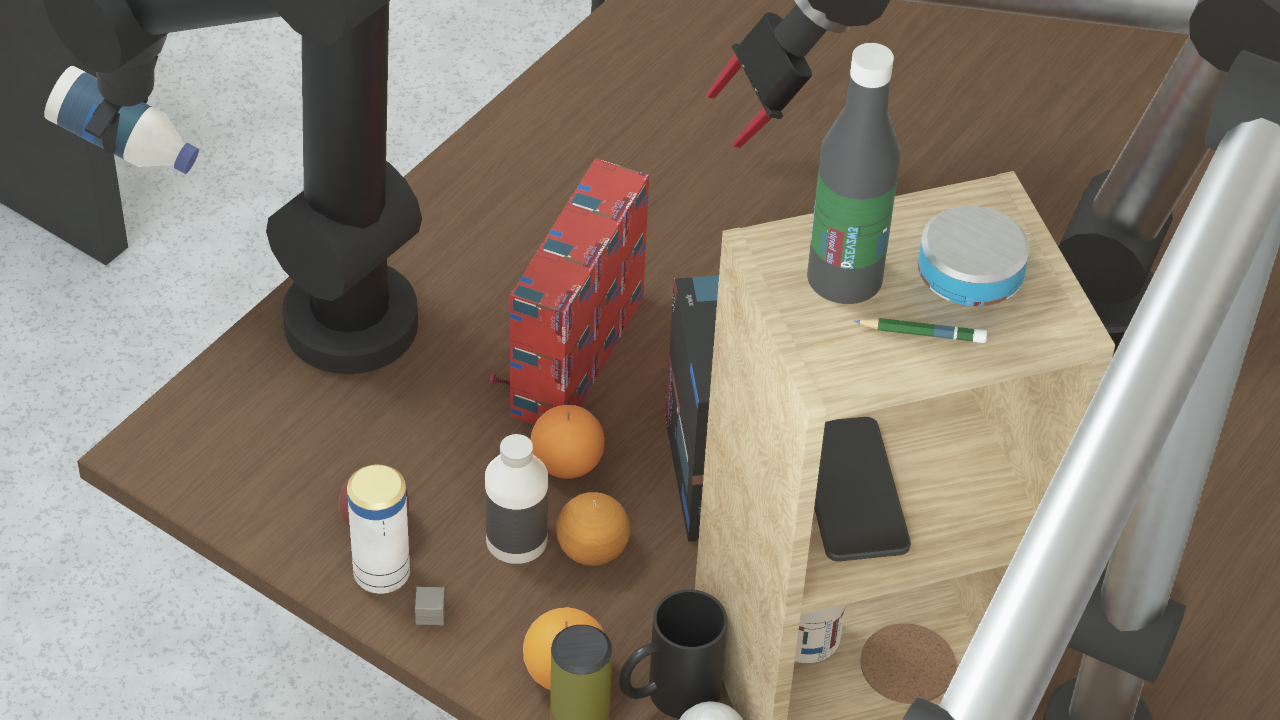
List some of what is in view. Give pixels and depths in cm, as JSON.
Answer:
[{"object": "phone", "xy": [858, 494], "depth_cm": 229.3}, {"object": "pencil", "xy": [926, 329], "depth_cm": 208.8}]

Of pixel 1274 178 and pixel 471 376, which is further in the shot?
pixel 471 376

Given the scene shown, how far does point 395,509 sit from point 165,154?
56.5 cm

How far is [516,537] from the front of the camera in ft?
8.327

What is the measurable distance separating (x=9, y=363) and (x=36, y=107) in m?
0.359

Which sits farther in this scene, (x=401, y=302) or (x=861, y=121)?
(x=401, y=302)

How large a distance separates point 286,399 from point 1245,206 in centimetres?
113.7

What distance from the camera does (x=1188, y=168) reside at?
2.600m

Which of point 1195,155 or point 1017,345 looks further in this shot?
point 1195,155

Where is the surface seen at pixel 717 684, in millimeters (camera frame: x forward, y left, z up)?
(2440, -70, -293)

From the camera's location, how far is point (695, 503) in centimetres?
254.9

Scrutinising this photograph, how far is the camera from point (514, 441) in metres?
2.489

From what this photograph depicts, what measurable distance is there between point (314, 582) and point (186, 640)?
3.216 feet

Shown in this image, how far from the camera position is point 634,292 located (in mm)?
2764

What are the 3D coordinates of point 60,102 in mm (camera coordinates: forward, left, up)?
(2793, 599, 266)

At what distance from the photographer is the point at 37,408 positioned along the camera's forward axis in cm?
372.7

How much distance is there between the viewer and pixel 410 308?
107.76 inches

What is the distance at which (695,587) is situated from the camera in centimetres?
251.2
